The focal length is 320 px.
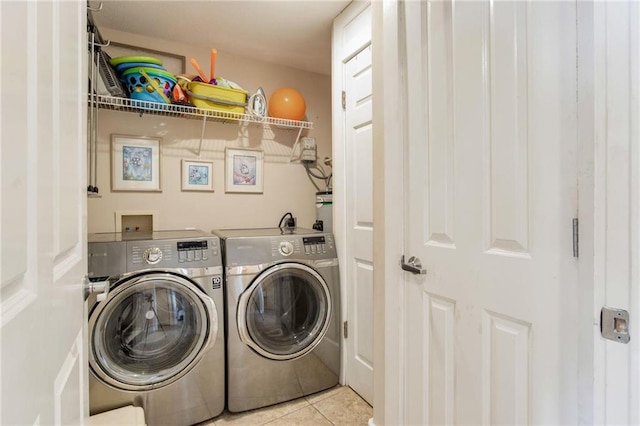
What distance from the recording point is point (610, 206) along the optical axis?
2.25 ft

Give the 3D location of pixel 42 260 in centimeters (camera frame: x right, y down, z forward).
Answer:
(-43, 7, 49)

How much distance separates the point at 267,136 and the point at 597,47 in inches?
87.7

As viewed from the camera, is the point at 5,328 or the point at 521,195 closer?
the point at 5,328

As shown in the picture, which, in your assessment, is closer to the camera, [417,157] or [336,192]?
[417,157]

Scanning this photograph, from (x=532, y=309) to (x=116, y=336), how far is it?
5.82 feet

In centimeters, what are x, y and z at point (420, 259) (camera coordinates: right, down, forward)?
(40, 19, 126)

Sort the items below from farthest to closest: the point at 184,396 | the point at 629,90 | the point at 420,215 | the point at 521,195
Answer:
the point at 184,396, the point at 420,215, the point at 521,195, the point at 629,90

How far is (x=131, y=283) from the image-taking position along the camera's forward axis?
1.54m

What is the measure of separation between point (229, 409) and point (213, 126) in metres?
1.93

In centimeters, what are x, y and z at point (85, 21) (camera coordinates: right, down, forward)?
(-61, -50, 83)

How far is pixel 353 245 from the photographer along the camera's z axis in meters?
2.04

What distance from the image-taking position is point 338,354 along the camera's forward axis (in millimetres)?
2107

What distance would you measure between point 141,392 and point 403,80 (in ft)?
6.32

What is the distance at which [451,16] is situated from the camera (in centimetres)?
112

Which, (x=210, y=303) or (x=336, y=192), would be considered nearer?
(x=210, y=303)

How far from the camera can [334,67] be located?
7.11ft

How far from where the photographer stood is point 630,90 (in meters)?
0.66

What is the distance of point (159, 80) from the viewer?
2002 mm

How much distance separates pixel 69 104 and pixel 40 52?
19 cm

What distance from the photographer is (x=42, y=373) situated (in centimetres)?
49

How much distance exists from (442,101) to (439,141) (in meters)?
0.14

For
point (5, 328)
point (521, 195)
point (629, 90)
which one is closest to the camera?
point (5, 328)
